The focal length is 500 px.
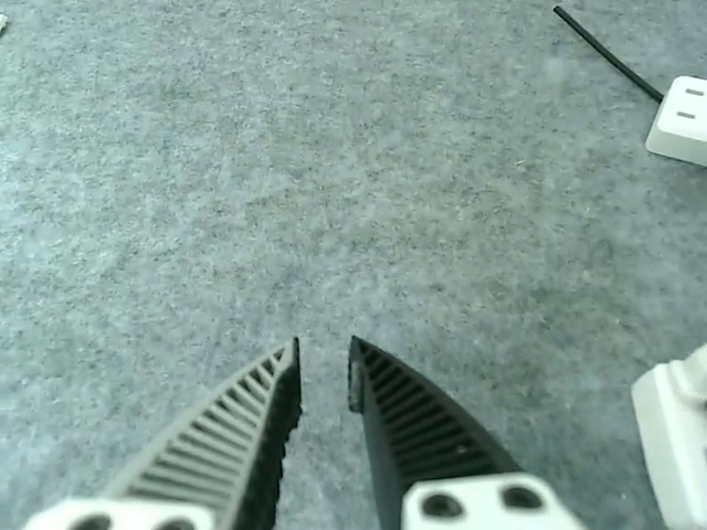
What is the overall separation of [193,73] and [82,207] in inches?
3.63

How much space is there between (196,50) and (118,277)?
0.139m

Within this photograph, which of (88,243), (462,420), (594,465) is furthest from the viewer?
(88,243)

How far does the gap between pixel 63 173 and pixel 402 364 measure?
20.3 cm

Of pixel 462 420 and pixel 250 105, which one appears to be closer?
pixel 462 420

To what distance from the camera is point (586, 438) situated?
6.63 inches

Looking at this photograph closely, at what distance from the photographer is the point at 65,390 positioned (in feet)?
0.612

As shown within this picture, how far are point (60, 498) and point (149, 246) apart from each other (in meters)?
0.099

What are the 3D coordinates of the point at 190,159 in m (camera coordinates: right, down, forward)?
(-0.076, -0.050, 0.236)

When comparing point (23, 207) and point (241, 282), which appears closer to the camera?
point (241, 282)

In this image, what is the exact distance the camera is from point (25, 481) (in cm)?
17.1

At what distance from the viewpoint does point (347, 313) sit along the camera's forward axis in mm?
194

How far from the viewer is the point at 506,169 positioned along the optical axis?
224mm

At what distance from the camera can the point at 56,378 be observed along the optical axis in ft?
0.619

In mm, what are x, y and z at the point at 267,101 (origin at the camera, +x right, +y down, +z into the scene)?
(-42, -83, 251)

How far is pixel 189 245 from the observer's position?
8.39 inches

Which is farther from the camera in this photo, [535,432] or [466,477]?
[535,432]

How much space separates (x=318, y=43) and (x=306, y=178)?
9.1 centimetres

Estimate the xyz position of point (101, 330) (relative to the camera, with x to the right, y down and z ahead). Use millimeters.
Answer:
(-98, 26, 197)

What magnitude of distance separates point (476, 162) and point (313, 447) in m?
0.141

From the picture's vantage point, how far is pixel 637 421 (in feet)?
0.558

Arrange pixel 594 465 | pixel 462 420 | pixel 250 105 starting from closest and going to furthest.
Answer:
1. pixel 462 420
2. pixel 594 465
3. pixel 250 105

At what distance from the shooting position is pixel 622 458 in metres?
0.165
